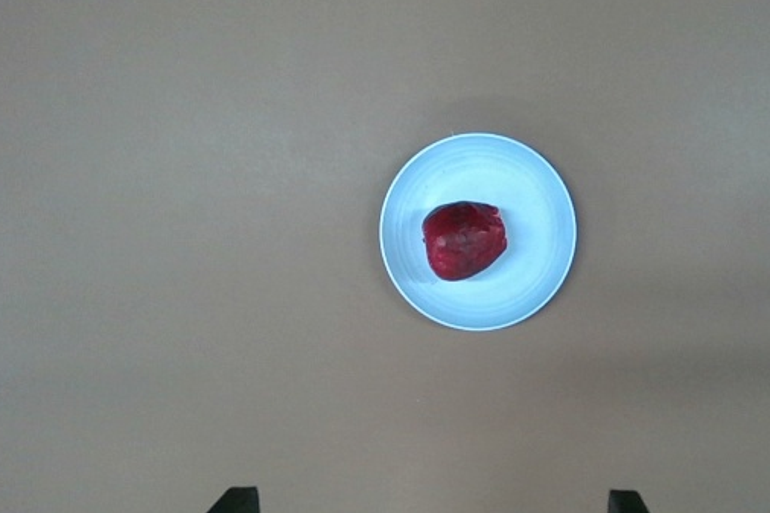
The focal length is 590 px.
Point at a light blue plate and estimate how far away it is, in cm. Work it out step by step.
Position in the image: (470, 166)
Edge pixels: (379, 231), (575, 231)
Apparent span = 575 - 379 = 196 px
Physical span ≈ 19.9 cm
Distance from the camera = focal length · physical span / apparent span = 590 · 19.9 / 196 = 59.9 cm
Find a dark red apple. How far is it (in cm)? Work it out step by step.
Position in the image: (463, 233)
Edge pixels: (426, 248), (504, 230)
Apparent span = √((504 - 426)² + (248 - 230)²) = 80 px
Physical span ≈ 7.5 cm
Distance from the camera = focal length · physical span / apparent span = 590 · 7.5 / 80 = 55.3 cm
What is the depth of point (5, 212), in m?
0.635
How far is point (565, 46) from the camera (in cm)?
58.8
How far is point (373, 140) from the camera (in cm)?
60.9
